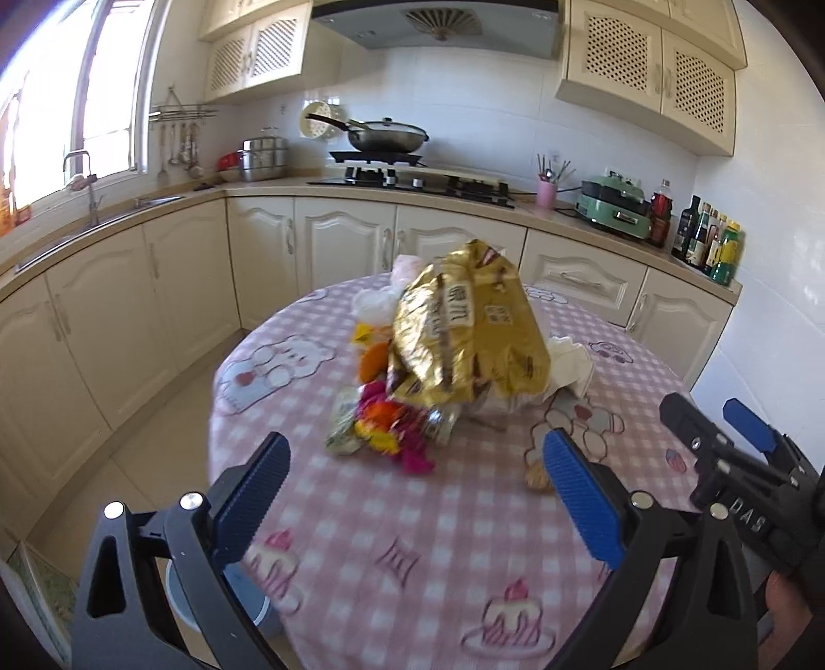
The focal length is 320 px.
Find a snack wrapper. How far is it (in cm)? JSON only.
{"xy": [465, 329], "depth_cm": 20.3}
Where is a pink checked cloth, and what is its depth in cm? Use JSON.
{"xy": [459, 568], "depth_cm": 15.3}
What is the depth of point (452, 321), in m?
0.204
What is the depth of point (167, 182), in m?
1.162
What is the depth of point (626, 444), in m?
0.242
